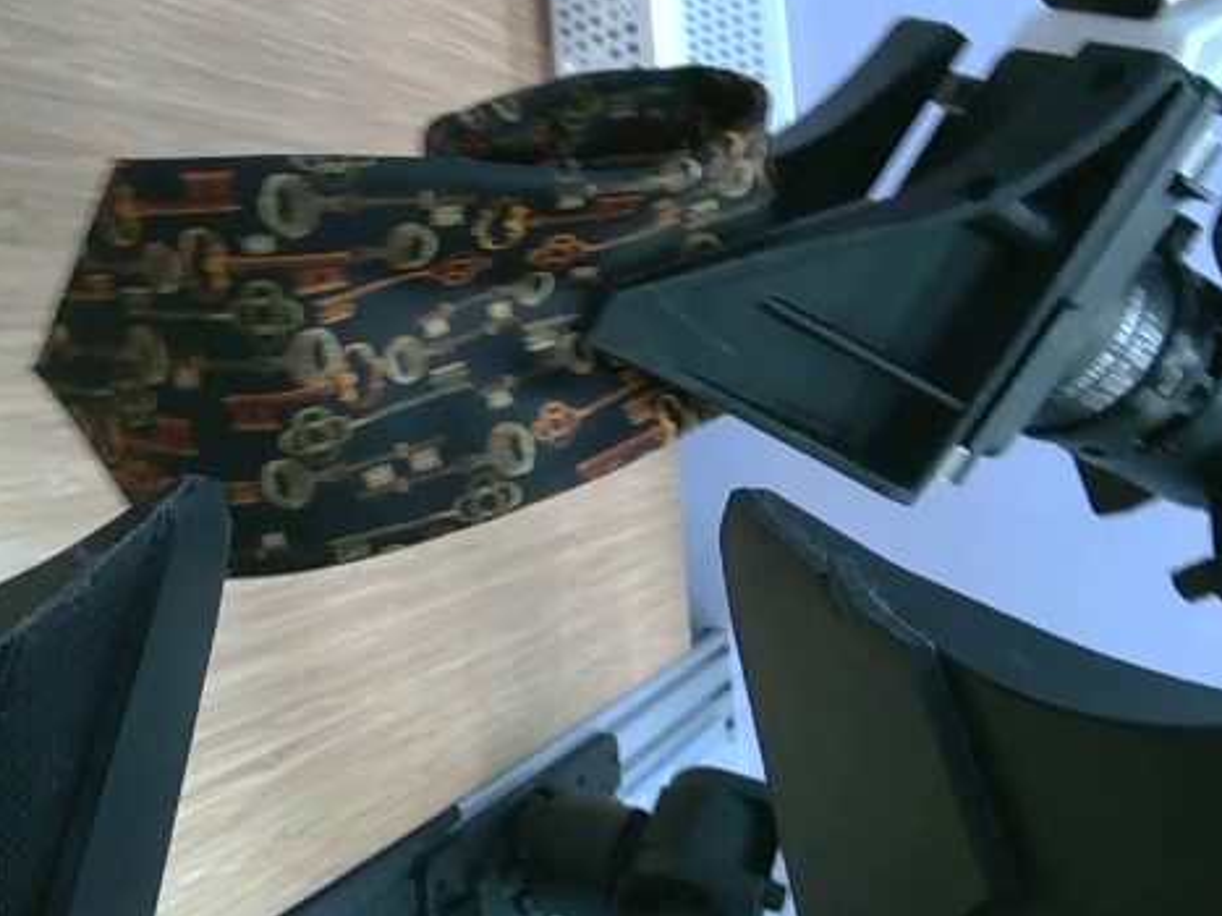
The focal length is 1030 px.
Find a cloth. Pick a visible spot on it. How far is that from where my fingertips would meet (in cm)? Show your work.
Where the fingertips would meet: pixel (471, 508), depth ≈ 14.9 cm
Cloth: pixel (344, 338), depth ≈ 18.2 cm
Ahead = object depth - fingertip depth = 18.2 - 14.9 = 3.3 cm
Right of the fingertips ≈ -2.3 cm
Down from the fingertips ≈ -2.6 cm
Distance = sqrt(ahead^2 + right^2 + down^2) = sqrt(3.3^2 + (-2.3)^2 + (-2.6)^2) = 4.8 cm
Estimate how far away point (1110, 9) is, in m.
0.238
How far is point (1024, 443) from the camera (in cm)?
71.0
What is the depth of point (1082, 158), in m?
0.203
